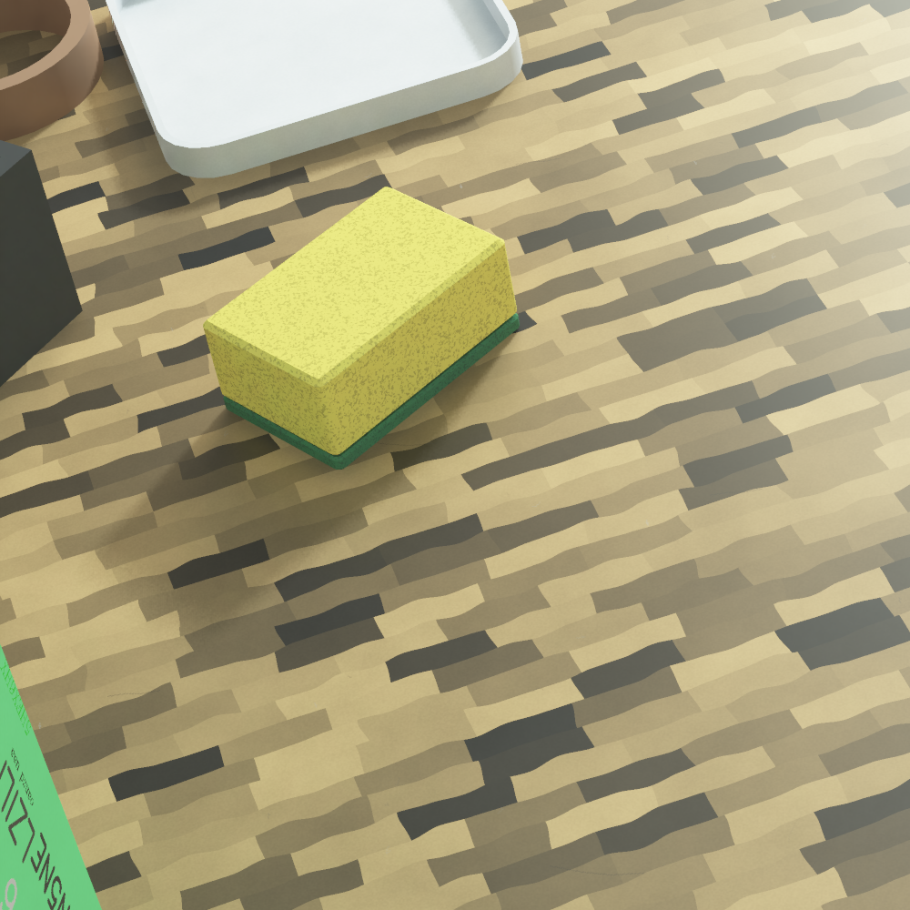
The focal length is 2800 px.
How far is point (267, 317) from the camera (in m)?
0.967
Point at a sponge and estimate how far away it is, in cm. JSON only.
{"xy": [362, 326], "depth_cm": 95.5}
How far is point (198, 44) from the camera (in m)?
1.172
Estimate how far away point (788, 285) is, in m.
0.999
